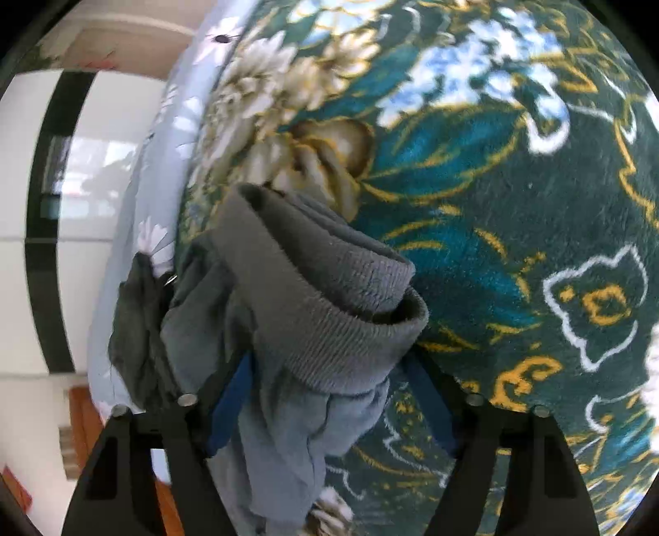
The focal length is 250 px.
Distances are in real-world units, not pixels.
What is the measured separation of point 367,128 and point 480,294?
0.353 ft

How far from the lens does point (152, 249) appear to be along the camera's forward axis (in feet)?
1.17

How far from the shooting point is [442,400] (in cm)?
6.9

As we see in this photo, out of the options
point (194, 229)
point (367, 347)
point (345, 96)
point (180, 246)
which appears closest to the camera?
point (367, 347)

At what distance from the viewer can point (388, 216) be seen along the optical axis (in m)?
0.12

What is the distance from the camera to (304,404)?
9.6 cm

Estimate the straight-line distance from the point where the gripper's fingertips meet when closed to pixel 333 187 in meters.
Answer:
0.10

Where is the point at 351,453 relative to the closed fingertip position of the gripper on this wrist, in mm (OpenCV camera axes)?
(13, 72, 6)

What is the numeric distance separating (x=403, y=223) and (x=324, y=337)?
0.215 feet

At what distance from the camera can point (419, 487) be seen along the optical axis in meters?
0.10

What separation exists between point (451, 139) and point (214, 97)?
393 millimetres

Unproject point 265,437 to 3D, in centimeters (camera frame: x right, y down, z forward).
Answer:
(-3.1, 7.5, 10.5)

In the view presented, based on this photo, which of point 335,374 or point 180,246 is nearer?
point 335,374

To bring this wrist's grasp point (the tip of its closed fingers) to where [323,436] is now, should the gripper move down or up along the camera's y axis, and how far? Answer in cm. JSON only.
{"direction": "down", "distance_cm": 3.3}

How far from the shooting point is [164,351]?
27.4 cm

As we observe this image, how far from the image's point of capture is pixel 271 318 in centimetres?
9.8

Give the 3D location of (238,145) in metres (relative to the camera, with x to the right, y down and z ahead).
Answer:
(-0.097, -0.148, 0.231)

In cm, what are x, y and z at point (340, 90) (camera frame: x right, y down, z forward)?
(0.8, -13.4, 13.8)

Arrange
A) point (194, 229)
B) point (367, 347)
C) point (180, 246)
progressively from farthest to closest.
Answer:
1. point (180, 246)
2. point (194, 229)
3. point (367, 347)

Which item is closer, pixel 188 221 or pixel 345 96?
pixel 345 96

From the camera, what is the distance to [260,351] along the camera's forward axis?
105 mm

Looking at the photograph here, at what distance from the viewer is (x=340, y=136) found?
0.456 feet

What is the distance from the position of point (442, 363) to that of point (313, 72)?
0.23 m

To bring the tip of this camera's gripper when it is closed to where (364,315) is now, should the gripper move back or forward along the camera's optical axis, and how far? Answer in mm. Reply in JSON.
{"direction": "back", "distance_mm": 38}

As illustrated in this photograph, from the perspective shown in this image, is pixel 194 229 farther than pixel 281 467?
Yes

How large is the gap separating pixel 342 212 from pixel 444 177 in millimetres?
60

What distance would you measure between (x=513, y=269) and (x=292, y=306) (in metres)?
0.09
